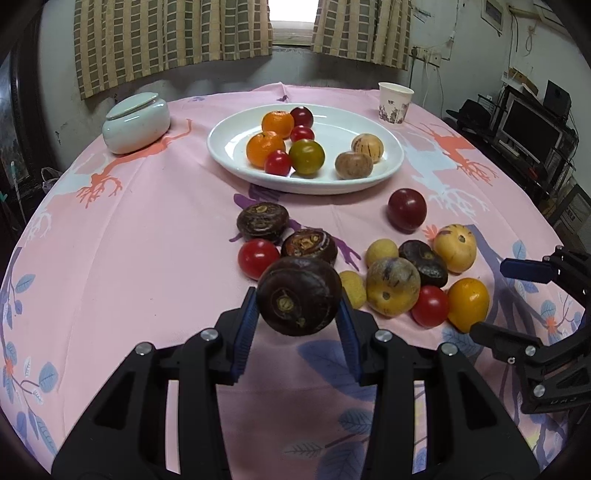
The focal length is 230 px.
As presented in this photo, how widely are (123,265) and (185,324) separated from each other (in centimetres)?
8.8

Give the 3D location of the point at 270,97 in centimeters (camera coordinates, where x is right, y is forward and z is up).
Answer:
(-5.6, 45.4, 31.5)

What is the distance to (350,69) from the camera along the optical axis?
84.5cm

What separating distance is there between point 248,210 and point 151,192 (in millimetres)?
138

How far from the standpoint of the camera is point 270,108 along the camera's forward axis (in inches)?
13.44

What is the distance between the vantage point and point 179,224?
194 mm

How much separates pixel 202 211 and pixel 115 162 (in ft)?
0.818

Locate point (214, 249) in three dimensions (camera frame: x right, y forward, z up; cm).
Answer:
(-6.7, 17.9, -1.2)

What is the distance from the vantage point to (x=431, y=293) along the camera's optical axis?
0.132m

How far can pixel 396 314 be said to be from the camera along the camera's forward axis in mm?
133

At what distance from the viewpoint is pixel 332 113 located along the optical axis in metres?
0.347

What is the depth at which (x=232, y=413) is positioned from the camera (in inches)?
3.90

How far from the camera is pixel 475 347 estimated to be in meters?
0.122

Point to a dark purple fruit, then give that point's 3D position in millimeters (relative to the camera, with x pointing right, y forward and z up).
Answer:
(298, 295), at (1, 99, -27)

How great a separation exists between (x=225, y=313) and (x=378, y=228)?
16.0 centimetres

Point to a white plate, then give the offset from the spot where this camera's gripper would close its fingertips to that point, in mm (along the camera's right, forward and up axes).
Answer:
(388, 174), offset (93, 77, 95)

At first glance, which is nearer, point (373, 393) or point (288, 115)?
point (373, 393)

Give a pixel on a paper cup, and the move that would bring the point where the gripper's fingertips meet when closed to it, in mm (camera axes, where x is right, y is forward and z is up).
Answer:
(395, 98), offset (188, 209, 289)

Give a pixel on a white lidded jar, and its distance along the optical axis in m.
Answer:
[137, 124], 0.273 m

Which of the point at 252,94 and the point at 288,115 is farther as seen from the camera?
the point at 252,94

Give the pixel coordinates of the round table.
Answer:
(148, 222)

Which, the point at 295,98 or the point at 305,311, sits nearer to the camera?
the point at 305,311
